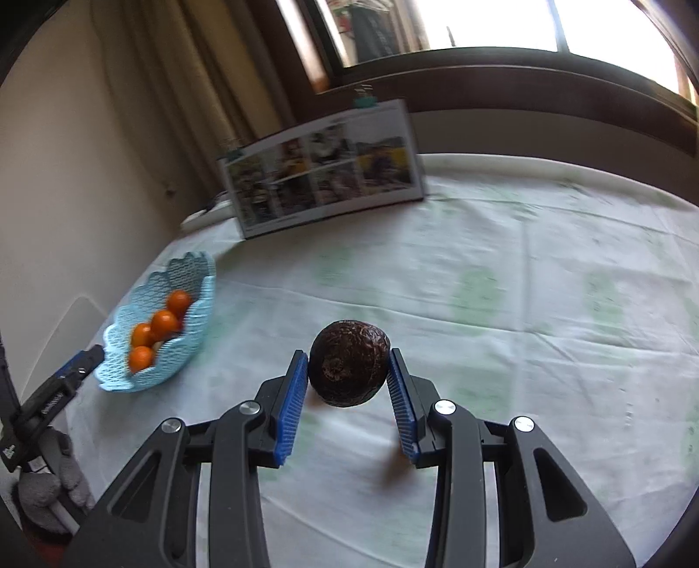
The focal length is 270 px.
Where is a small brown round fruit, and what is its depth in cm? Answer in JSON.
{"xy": [348, 361], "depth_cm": 10.6}
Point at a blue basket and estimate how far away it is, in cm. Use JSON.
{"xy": [192, 273], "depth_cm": 32.6}
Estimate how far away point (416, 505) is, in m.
0.113
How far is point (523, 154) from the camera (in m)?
0.494
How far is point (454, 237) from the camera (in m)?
0.262
